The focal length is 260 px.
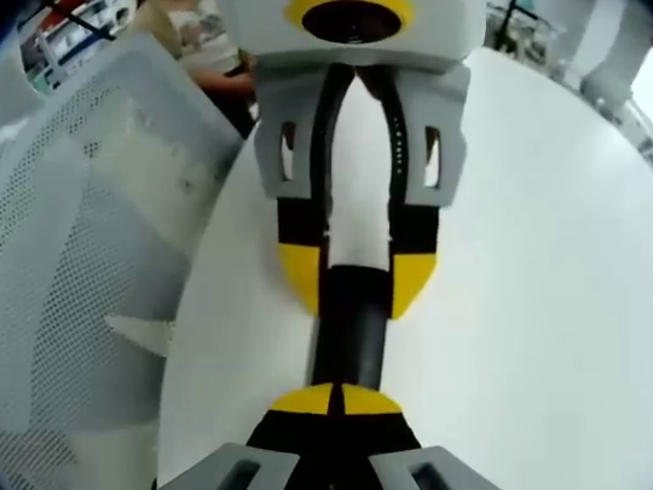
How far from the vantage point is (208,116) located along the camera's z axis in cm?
18.8

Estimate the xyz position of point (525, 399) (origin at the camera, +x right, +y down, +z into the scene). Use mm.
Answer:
(141, 107, 114)

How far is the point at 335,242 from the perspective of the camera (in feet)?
0.556

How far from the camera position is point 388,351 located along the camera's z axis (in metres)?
0.139

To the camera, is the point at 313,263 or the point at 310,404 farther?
the point at 313,263

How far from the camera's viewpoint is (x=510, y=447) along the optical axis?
0.100 m

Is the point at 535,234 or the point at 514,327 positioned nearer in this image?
the point at 514,327

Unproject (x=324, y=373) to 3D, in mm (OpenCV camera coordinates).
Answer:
(-1, 71, 129)

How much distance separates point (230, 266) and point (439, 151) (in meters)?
0.143

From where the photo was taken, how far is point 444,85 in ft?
0.267

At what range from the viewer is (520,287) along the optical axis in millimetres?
149

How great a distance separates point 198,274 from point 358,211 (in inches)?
4.78

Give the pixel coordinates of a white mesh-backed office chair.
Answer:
(77,252)

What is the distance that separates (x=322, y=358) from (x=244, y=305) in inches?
2.33

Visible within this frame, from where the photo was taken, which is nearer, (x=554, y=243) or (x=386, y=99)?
(x=386, y=99)

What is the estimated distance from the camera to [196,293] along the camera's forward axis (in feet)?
0.518

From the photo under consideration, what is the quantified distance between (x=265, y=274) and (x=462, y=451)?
0.178 metres

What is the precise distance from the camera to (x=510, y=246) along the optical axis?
0.536ft
